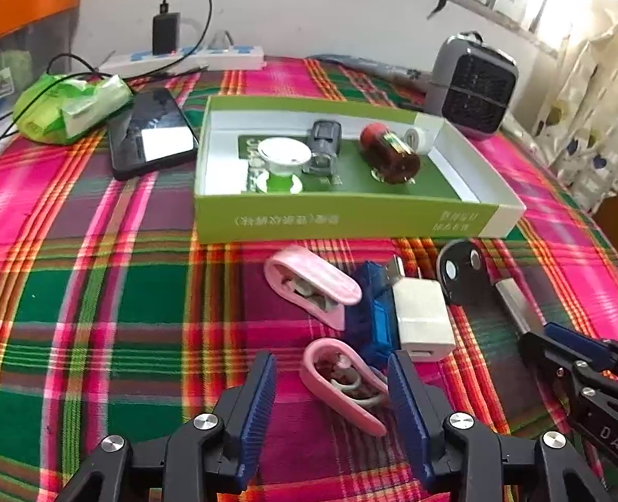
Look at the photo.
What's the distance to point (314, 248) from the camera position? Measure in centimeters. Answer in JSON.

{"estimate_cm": 19}

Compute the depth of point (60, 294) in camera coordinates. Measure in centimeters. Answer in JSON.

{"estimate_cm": 14}

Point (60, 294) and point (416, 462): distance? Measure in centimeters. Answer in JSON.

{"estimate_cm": 19}

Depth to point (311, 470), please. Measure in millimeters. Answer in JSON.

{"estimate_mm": 109}

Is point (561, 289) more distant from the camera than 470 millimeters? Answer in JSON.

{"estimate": false}

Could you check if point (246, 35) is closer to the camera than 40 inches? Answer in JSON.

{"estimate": true}

